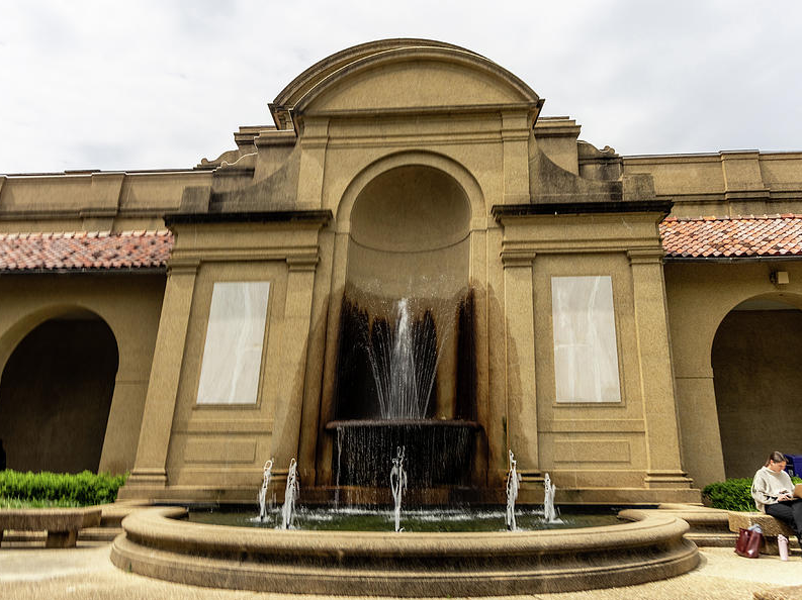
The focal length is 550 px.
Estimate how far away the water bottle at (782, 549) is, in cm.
676.2
